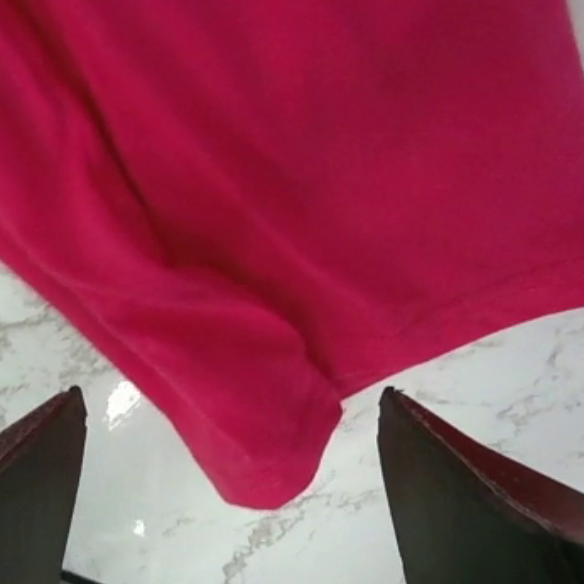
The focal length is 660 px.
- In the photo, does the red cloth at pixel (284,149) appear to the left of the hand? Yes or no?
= No.
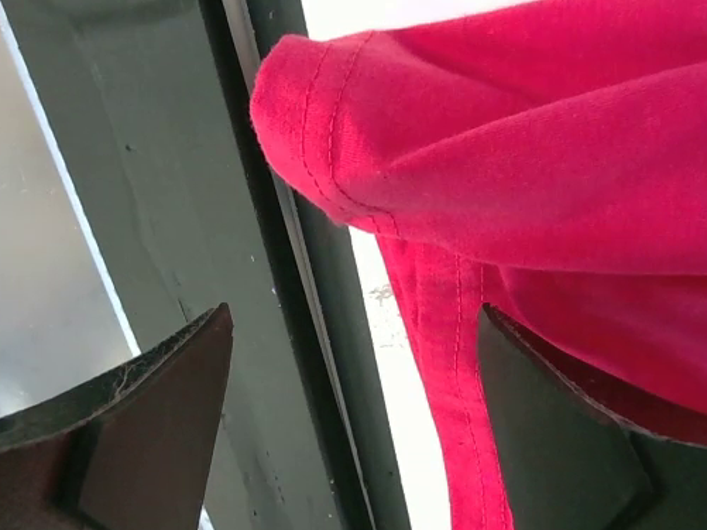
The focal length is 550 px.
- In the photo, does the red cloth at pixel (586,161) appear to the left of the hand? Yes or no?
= No.
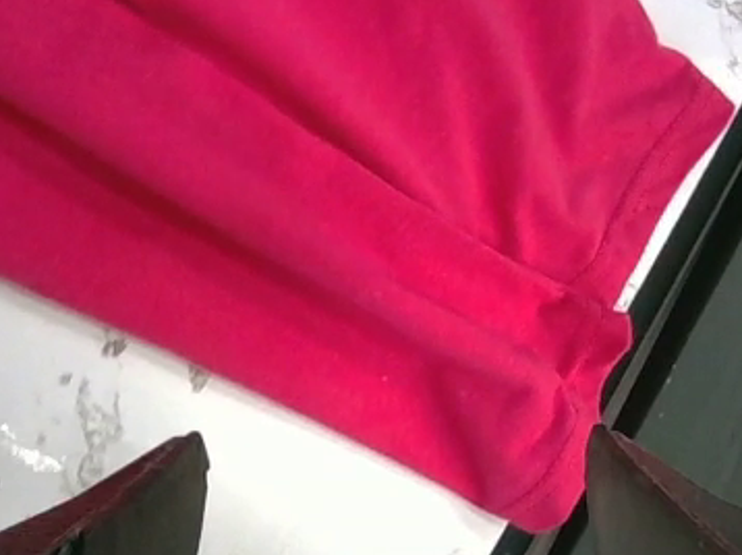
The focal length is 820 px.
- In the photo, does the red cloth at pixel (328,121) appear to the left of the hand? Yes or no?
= Yes.
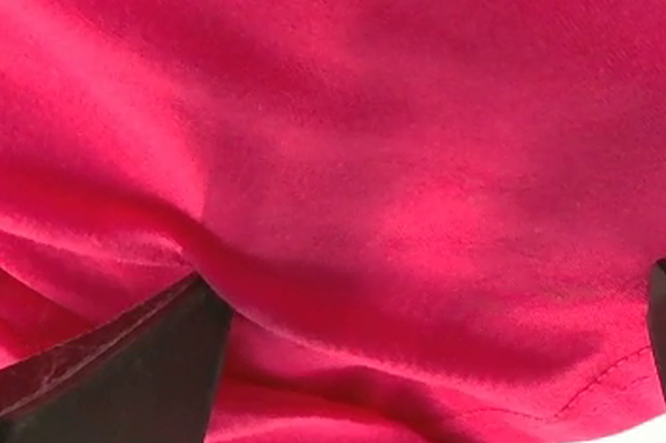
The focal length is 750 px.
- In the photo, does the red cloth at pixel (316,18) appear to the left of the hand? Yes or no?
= Yes.
